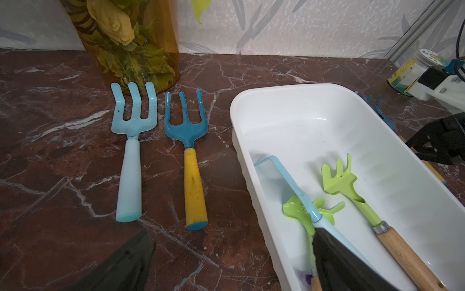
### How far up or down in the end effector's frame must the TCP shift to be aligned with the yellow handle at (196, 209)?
down by 0.063 meters

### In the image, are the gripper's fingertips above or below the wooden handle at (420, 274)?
above

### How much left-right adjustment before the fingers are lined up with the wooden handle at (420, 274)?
right by 0.230 meters

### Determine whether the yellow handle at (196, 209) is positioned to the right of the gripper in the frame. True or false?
false

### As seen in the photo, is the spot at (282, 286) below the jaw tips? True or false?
true

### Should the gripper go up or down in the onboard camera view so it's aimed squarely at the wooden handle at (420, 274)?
down

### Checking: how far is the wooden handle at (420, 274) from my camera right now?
0.198 meters

